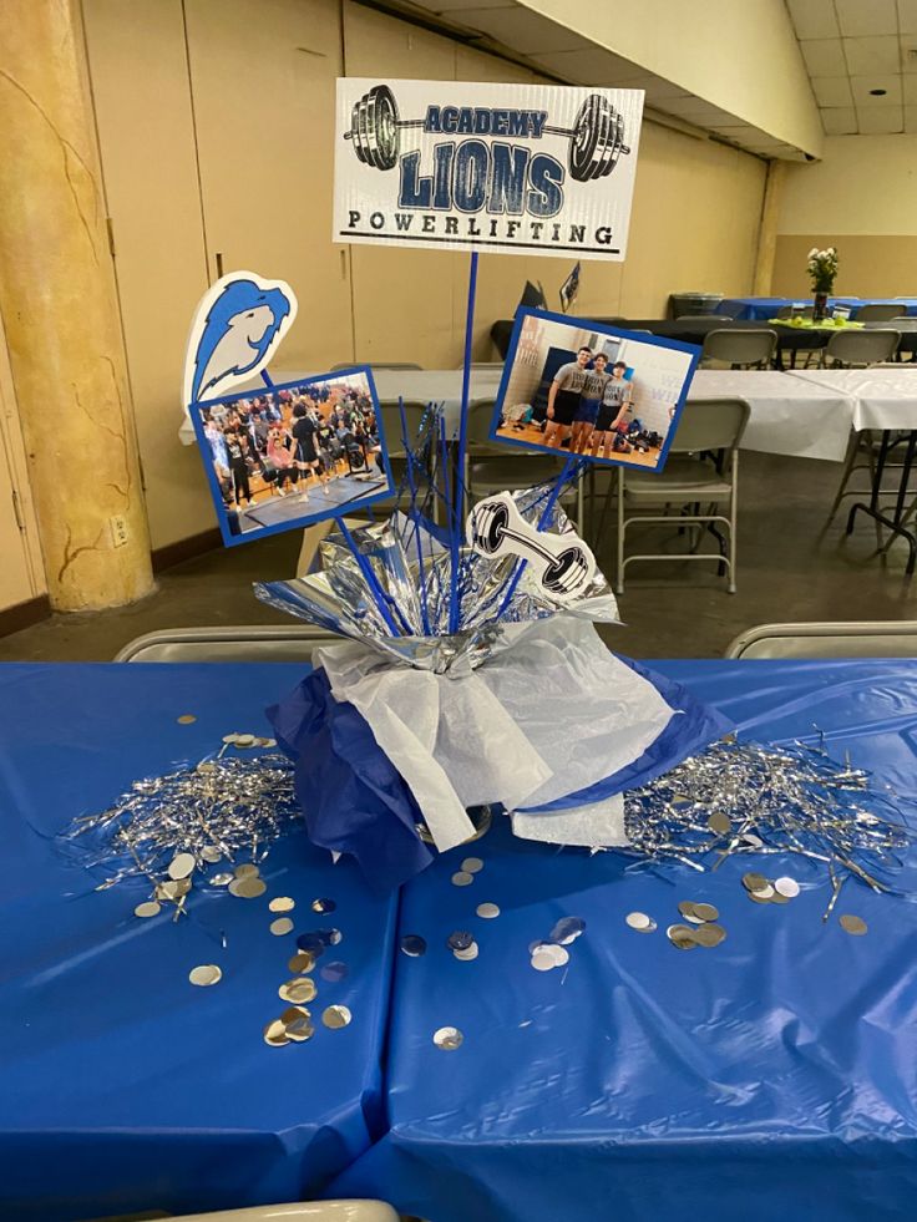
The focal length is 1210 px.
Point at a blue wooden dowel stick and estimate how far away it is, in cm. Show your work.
Location: (460, 464)
Endpoints: (452, 632), (475, 251)
Apparent span = √((475 - 452)² + (632 - 251)²) = 382 px
Physical span ≈ 33.1 cm
Distance = focal length · physical span / apparent span = 1210 · 33.1 / 382 = 104.8 cm
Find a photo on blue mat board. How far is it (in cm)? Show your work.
Location: (591, 391)
Endpoints: (503, 379), (683, 404)
Apparent span = √((683 - 503)² + (404 - 379)²) = 182 px
Physical span ≈ 16.1 cm
Distance = focal length · physical span / apparent span = 1210 · 16.1 / 182 = 107.0 cm
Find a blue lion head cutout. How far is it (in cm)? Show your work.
Location: (238, 334)
Endpoints: (190, 401), (274, 287)
Apparent span = √((274 - 190)² + (401 - 287)²) = 142 px
Physical span ≈ 13.0 cm
Distance = focal length · physical span / apparent span = 1210 · 13.0 / 142 = 110.8 cm
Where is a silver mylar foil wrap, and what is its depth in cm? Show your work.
Location: (429, 594)
Endpoints: (254, 589), (613, 597)
Apparent span = √((613 - 254)² + (597 - 589)²) = 359 px
Physical span ≈ 32.7 cm
Distance = focal length · physical span / apparent span = 1210 · 32.7 / 359 = 110.2 cm
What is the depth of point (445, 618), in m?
1.10
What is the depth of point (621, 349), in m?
1.07
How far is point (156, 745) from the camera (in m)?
1.26
